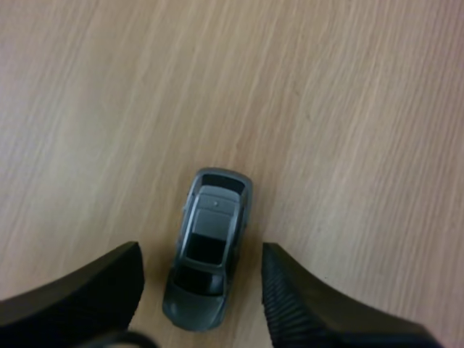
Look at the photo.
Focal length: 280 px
[INFO] the small grey toy car at (209, 250) width across: 0.025 meters
[INFO] length of the small grey toy car at (209, 250): 0.067 meters
[INFO] the small grey toy car at (209, 250) distance to camera: 0.109 meters
